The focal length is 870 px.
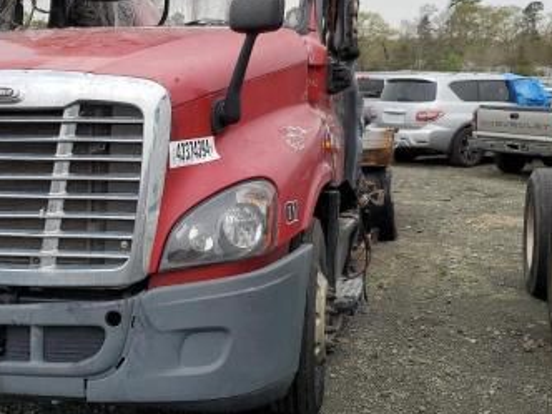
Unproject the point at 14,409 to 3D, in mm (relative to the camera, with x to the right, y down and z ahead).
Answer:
(-1311, 1017, 4313)

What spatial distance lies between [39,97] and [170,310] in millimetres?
933

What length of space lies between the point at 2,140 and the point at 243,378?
4.26ft

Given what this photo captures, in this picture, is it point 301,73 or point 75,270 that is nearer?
point 75,270

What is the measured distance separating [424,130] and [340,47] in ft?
36.0

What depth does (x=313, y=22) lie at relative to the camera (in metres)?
4.80

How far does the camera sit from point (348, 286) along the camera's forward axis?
5458 millimetres

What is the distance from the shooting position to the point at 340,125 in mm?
5340

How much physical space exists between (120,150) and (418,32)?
5766cm

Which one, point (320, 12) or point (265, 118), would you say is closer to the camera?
point (265, 118)

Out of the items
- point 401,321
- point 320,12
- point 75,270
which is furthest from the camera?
point 401,321

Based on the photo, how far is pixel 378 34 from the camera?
63.3 m

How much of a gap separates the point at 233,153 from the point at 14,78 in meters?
0.91

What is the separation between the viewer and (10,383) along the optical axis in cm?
331

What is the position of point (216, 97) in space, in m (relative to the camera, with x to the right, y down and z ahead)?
(-0.24, -0.45, 3.58)

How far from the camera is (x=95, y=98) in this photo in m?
3.18

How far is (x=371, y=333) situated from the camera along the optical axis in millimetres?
5799

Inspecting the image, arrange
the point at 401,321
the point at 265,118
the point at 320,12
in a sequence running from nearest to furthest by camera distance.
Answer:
the point at 265,118
the point at 320,12
the point at 401,321

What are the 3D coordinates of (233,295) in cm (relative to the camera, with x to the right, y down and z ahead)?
(-16, 33, 328)

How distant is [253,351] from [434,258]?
510 centimetres

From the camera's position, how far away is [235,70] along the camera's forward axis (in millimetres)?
3470

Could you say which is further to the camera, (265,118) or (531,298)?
(531,298)

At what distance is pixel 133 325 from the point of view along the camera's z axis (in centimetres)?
324
